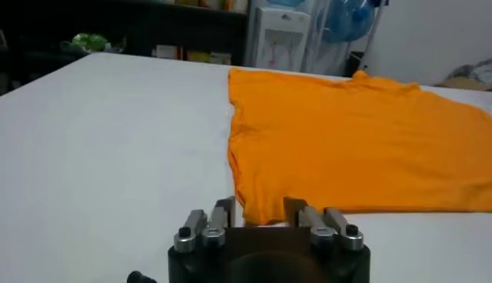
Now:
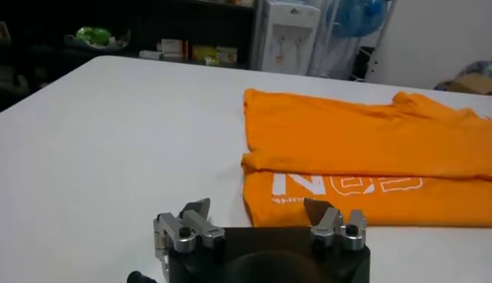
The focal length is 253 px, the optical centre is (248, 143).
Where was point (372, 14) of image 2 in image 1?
[360, 19]
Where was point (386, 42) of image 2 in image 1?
[375, 47]
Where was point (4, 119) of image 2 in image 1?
[3, 104]
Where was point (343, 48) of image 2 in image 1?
[334, 53]
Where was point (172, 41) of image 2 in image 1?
[167, 47]
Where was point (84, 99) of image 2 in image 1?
[80, 89]
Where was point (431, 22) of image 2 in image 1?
[418, 28]
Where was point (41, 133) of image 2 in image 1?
[38, 115]
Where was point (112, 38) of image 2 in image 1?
[108, 44]
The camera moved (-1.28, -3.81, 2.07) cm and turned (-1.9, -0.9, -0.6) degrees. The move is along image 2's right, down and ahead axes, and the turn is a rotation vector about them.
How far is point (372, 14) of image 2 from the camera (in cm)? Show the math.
In image 1: (360, 19)
Lens distortion: small
Without the rotation = (360, 19) rotated by (1.9, 0.9, 0.6) degrees = (368, 9)
Shift in y = 9 - 14 = -5 px, too small to triangulate
Estimated depth ~ 137.3 cm
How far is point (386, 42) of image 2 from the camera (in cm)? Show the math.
In image 1: (375, 47)
Lens distortion: small
Without the rotation = (375, 47) rotated by (1.9, 0.9, 0.6) degrees = (383, 38)
Shift in y = 38 - 42 = -4 px, too small to triangulate
Estimated depth ~ 191.7 cm
